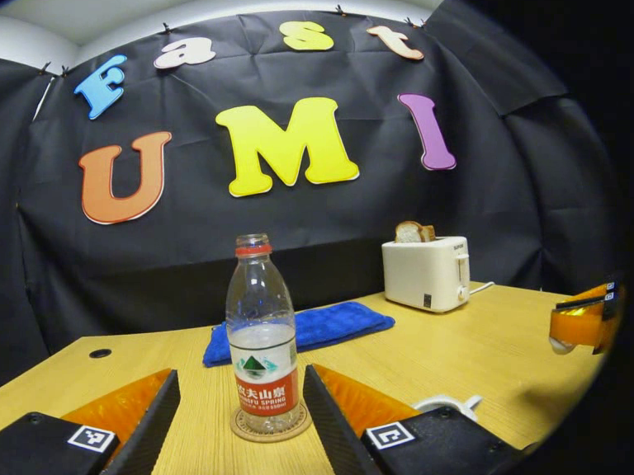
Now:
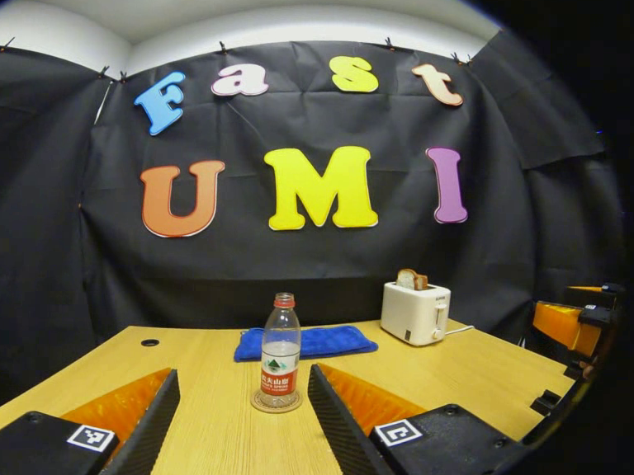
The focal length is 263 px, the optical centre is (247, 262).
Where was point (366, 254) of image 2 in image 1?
[352, 212]
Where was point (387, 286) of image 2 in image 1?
[386, 246]
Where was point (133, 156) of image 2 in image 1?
[72, 144]
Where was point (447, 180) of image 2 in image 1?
[426, 125]
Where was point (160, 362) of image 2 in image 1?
[111, 374]
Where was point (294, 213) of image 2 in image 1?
[258, 173]
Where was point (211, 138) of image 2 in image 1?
[156, 110]
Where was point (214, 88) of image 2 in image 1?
[157, 63]
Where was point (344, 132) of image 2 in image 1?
[304, 86]
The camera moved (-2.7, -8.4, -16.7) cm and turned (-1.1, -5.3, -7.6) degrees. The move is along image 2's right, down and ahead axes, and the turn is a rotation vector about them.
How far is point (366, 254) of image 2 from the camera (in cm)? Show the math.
Match in image 1: (352, 212)
Lens distortion: too large to triangulate
Depth: about 76.6 cm
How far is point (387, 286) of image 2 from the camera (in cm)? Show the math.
Match in image 1: (386, 246)
Lens distortion: too large to triangulate
Depth: about 72.0 cm
